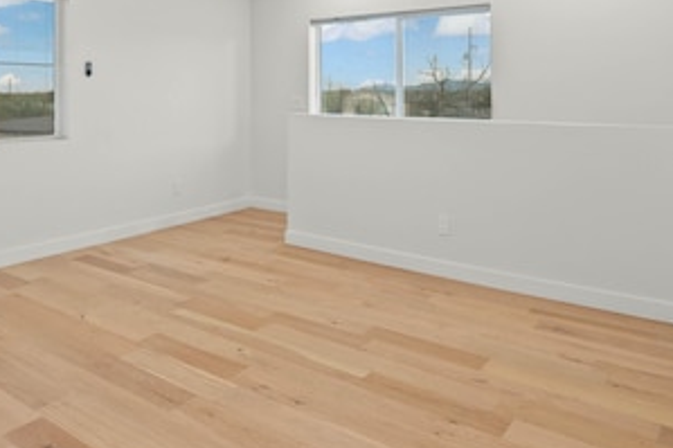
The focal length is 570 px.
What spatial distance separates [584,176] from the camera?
354cm

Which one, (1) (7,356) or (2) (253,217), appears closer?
(1) (7,356)

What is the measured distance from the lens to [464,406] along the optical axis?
2488 mm

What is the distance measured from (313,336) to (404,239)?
4.65 feet

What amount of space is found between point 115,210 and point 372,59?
277 centimetres

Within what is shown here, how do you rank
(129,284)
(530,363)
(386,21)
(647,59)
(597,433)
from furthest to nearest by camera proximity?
(386,21) > (647,59) > (129,284) > (530,363) > (597,433)

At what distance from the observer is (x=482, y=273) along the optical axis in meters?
3.95

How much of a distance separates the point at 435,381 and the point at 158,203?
10.9ft

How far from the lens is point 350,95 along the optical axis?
5669mm

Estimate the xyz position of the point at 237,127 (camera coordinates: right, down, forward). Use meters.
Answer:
(-1.09, -1.07, 6.00)

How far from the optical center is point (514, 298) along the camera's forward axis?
12.3ft

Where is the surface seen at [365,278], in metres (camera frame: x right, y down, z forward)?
(0.16, 0.32, 4.02)

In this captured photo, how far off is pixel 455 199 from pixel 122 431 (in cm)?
258

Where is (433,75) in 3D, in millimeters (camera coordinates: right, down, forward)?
(840, -1369, 5172)

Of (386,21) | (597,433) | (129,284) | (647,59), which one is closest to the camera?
(597,433)

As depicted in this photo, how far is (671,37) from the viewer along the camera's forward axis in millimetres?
4242

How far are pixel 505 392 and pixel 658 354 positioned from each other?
0.94 m

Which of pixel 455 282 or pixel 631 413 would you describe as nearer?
pixel 631 413

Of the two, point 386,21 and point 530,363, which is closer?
point 530,363

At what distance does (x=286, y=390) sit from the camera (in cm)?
250

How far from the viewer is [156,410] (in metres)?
2.28

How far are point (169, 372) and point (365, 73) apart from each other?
3777 mm

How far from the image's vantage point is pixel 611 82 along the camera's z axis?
446 centimetres
